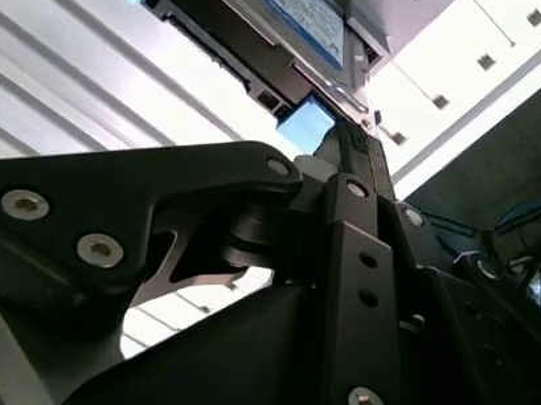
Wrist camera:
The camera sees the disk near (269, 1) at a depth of 21.3cm.
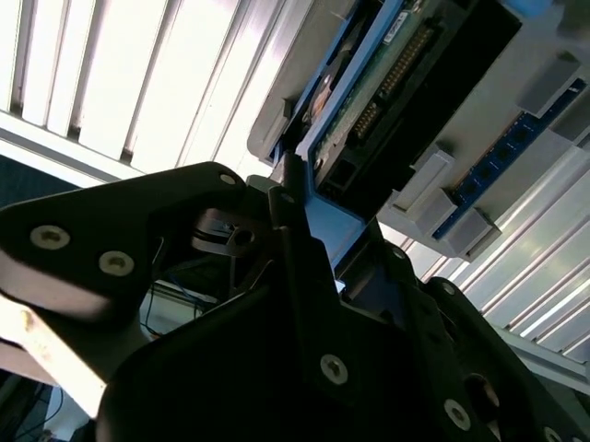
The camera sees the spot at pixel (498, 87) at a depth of 24.4cm.
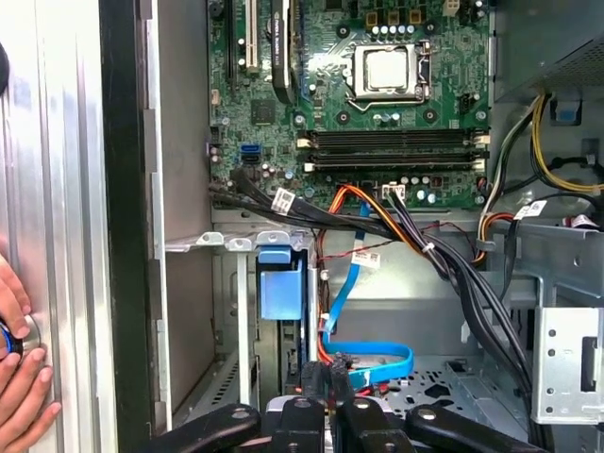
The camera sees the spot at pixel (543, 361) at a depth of 18.7cm.
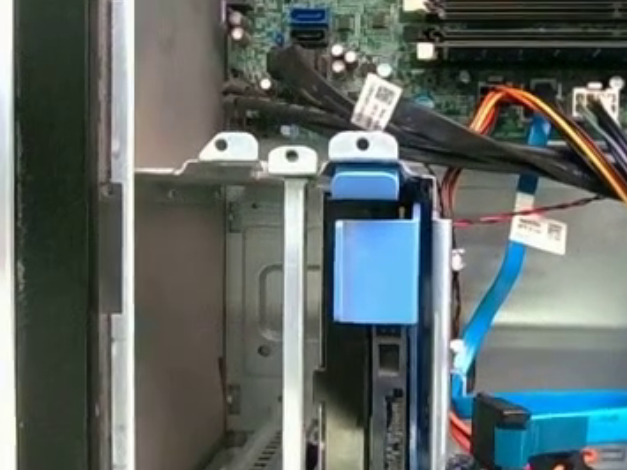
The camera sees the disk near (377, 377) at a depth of 18.2cm.
